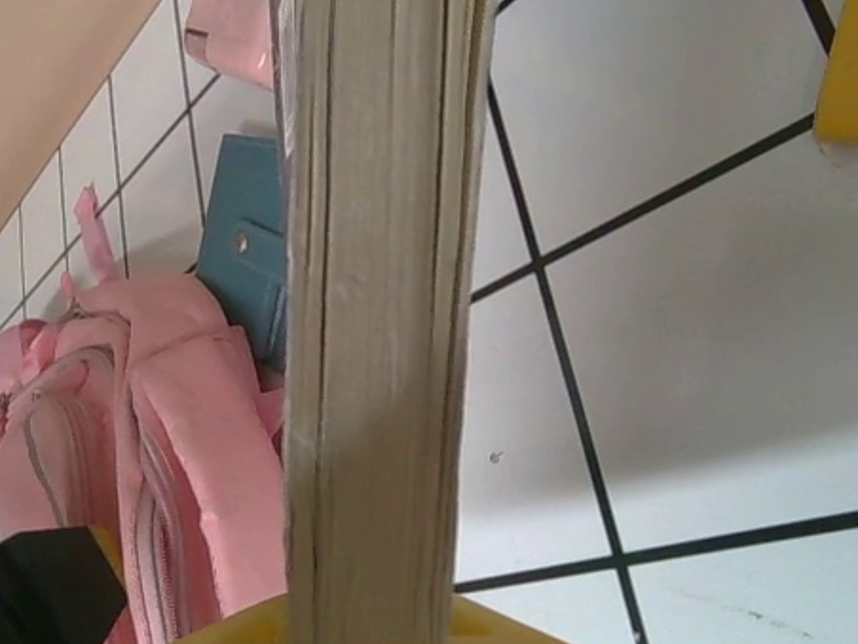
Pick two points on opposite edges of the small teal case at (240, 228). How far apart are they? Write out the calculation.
Actual size ≈ 9.6 cm
Edges: (240, 135), (240, 323)
Apparent size = 323 - 135 = 188 px
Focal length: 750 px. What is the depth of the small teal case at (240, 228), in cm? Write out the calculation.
Depth = focal length * actual size / apparent size = 750 * 9.6 / 188 = 38.3 cm
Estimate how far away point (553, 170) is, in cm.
25.6
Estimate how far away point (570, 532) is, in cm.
24.2
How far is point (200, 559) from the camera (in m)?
0.297
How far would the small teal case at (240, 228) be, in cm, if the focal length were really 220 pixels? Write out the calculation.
Depth = focal length * actual size / apparent size = 220 * 9.6 / 188 = 11.2 cm
